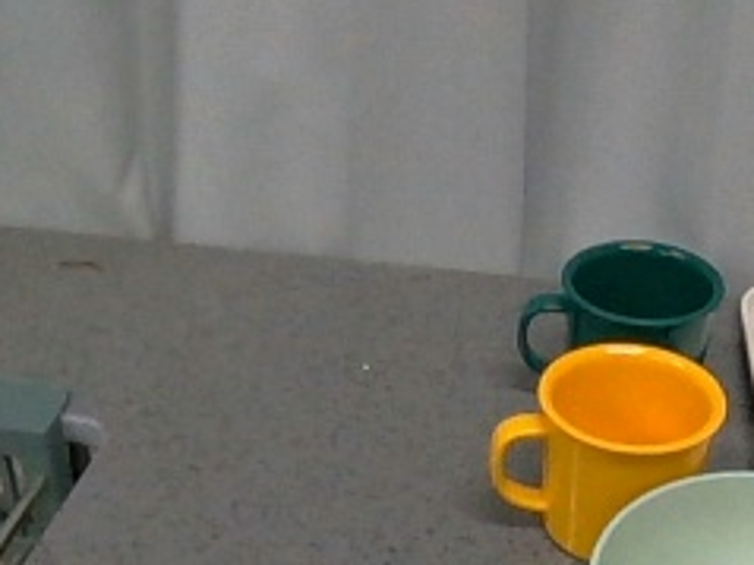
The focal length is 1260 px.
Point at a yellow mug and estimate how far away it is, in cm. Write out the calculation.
Pixel: (629, 421)
Edge pixels: (543, 515), (679, 353)
Apparent size = √((679 − 543)² + (515 − 353)²) = 212 px
True size ≈ 8.8 cm
Depth = focal length × true size / apparent size = 1260 × 8.8 / 212 = 52.3 cm
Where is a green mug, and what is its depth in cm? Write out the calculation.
Pixel: (629, 291)
Edge pixels: (522, 310), (723, 294)
Apparent size = √((723 − 522)² + (310 − 294)²) = 202 px
True size ≈ 9.5 cm
Depth = focal length × true size / apparent size = 1260 × 9.5 / 202 = 59.3 cm
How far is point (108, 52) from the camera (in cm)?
69.9
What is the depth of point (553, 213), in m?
0.72
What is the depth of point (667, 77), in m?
0.67
